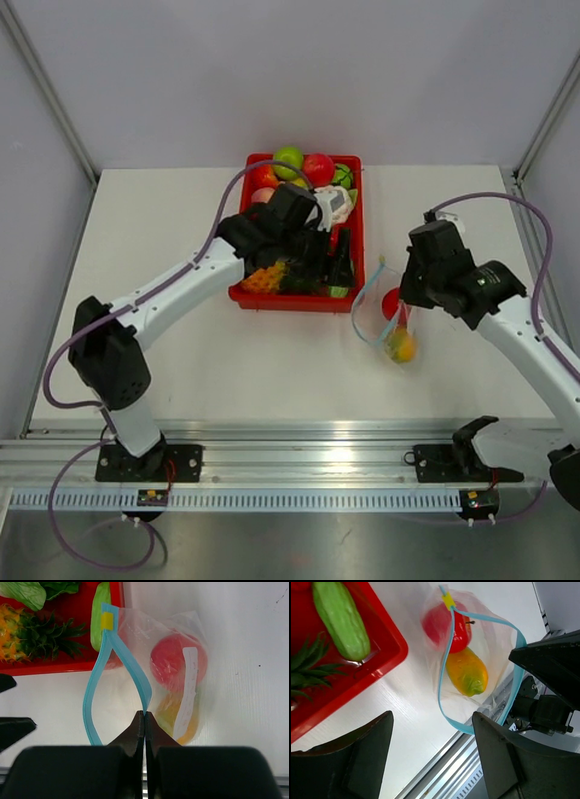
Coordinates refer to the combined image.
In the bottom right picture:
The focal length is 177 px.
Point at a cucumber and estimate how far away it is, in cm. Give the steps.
Position in the image: (338, 620)
Endpoints: (325, 627), (357, 611)
Size in pixels = √((357 − 325)² + (627 − 611)²) = 36 px
Real size ≈ 4.7 cm
Distance from the camera = focal length × real size / size in pixels = 177 × 4.7 / 36 = 23.1 cm
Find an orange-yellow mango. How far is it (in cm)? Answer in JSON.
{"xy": [465, 675], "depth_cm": 27.2}
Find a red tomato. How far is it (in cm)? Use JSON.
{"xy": [447, 625], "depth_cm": 24.4}
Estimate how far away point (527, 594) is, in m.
0.466
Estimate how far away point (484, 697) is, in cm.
44.6
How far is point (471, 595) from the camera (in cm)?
36.8
